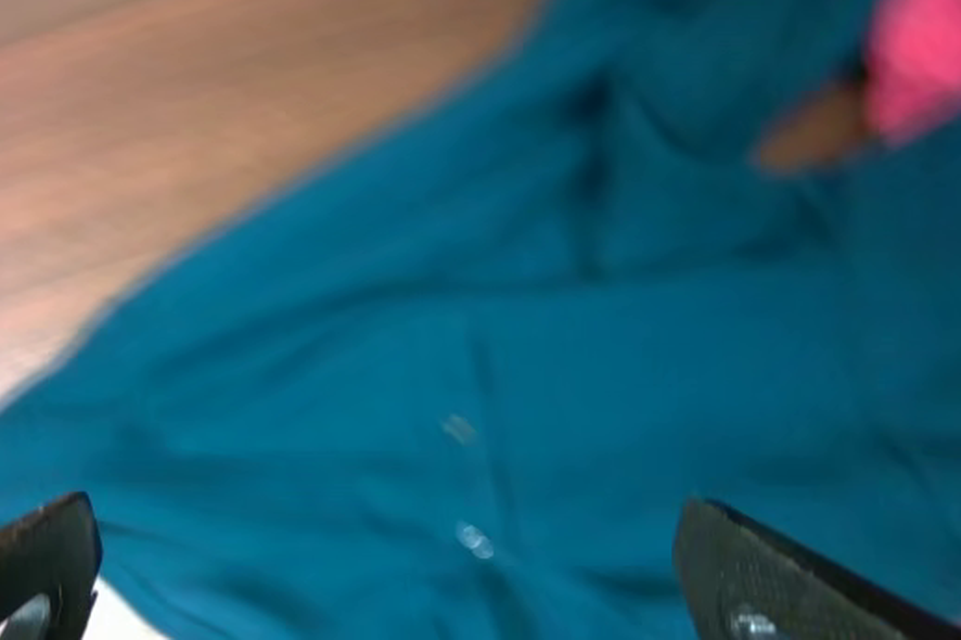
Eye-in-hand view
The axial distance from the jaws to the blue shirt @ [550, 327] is 23 cm.
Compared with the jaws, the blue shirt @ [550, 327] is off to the right.
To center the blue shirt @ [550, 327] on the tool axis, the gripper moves 8 cm to the right and 8 cm down.
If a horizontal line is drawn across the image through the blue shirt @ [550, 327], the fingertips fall below it.
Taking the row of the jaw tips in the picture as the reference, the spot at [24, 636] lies below it.
